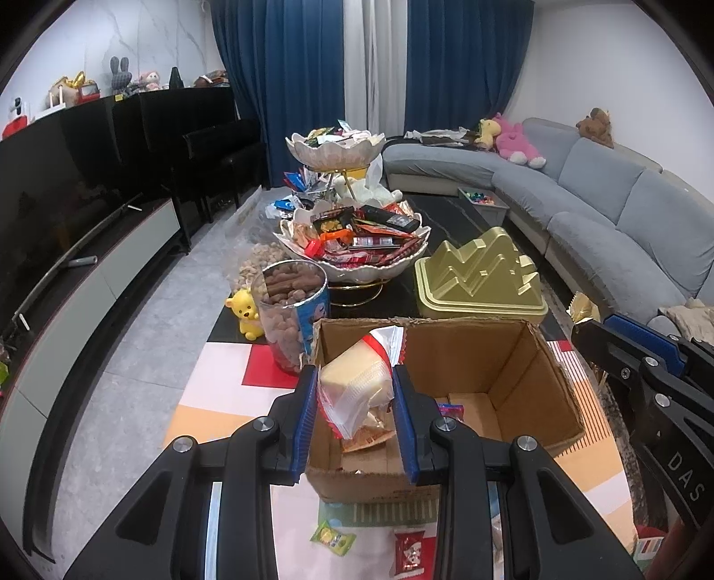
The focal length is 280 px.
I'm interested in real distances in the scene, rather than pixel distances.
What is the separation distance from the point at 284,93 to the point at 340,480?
102.65 inches

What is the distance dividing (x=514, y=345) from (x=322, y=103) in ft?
8.030

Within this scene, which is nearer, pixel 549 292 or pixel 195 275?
pixel 549 292

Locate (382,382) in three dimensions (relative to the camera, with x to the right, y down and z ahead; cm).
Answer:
(1.1, 3.1, 10.5)

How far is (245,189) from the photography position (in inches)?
72.89

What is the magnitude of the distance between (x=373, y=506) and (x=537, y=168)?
236.5cm

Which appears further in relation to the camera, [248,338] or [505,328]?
[248,338]

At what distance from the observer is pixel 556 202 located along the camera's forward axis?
102.0 centimetres

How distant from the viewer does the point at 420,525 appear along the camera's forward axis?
22.4 cm

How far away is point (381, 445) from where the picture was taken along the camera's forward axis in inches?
11.72

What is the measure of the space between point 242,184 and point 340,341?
6.402 feet

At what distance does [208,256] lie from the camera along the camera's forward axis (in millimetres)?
1464

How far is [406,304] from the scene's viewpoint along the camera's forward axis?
505mm

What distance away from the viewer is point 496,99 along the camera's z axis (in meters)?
1.794

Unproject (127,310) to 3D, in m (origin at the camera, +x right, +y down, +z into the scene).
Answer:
(-1.156, 0.036, 1.050)

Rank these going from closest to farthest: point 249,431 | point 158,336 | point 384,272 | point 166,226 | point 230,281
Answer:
point 249,431 → point 384,272 → point 230,281 → point 158,336 → point 166,226

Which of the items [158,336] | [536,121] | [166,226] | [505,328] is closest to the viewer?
[505,328]

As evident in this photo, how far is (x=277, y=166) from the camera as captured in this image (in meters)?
2.245

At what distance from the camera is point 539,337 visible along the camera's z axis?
0.239 m

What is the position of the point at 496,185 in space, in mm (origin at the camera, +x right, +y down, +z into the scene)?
(927, -763, 1495)

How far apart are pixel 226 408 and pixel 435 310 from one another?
0.320m

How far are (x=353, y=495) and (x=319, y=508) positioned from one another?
3.31 inches

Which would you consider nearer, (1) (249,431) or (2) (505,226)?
(1) (249,431)
